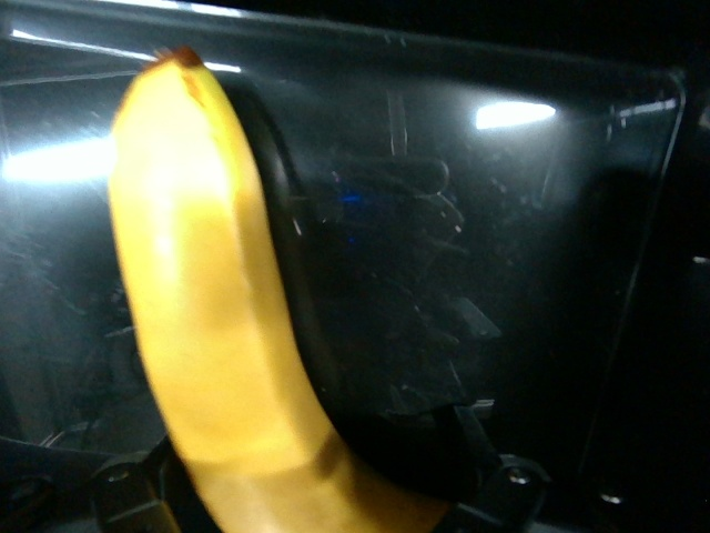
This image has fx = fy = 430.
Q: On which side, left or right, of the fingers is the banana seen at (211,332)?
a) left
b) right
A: a)
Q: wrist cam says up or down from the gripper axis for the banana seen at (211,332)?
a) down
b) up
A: b)
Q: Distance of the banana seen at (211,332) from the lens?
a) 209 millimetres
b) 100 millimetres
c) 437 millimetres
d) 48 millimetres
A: b)
